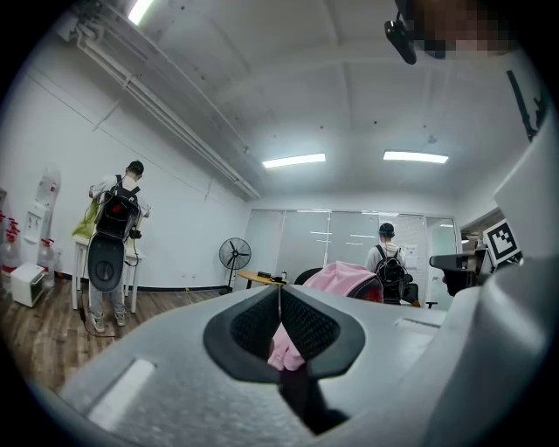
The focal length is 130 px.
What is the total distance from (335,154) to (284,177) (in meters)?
1.611

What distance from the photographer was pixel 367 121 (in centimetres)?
190.5

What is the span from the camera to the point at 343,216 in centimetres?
283.2

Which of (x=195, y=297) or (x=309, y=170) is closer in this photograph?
(x=195, y=297)

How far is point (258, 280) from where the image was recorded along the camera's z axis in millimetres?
2079

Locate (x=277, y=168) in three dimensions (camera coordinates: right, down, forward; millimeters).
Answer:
(-65, -1623, 3770)

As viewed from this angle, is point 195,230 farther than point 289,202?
No

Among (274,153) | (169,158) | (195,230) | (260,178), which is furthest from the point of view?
(260,178)

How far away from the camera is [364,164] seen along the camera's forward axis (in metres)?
2.853

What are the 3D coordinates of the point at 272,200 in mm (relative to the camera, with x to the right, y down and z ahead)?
(-188, -625, 3732)

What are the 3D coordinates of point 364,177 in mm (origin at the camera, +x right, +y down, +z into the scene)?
(2158, -1129, 2902)

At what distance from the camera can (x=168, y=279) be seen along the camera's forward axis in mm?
1992

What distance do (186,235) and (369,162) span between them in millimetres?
4541

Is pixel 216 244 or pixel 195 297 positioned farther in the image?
pixel 216 244

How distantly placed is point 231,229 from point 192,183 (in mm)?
1537

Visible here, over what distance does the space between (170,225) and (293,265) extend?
8.817ft

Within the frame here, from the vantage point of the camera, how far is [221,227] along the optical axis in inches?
124.79

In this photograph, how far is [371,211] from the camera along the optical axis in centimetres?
260.4

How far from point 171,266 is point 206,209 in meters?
1.426

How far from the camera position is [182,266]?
2301 mm

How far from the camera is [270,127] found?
2.577m

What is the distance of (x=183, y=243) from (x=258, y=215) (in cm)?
207.1

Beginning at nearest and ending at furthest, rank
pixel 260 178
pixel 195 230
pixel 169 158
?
pixel 169 158, pixel 195 230, pixel 260 178
